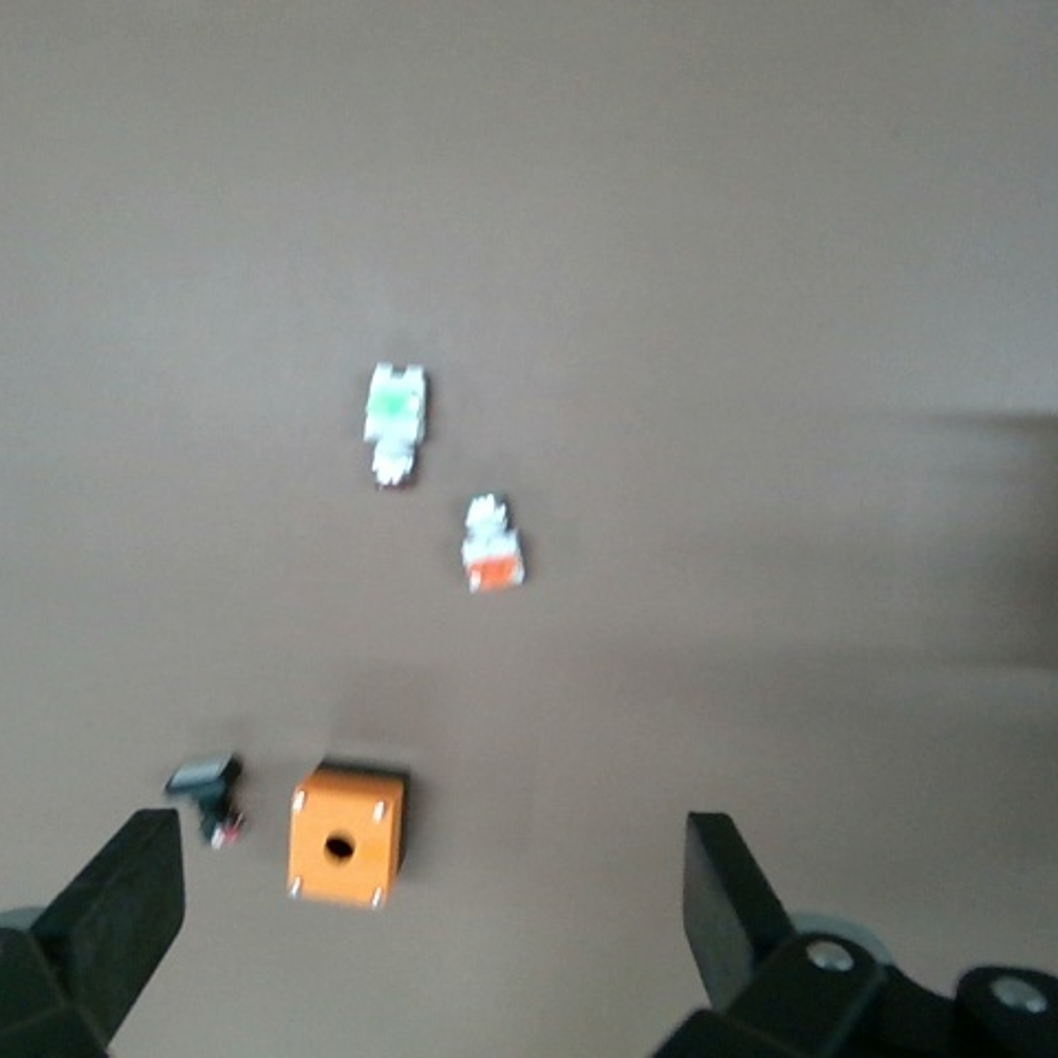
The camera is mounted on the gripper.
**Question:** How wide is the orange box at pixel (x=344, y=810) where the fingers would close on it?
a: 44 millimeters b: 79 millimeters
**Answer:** b

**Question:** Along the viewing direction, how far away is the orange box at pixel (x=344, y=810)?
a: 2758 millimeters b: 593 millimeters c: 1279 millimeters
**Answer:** b

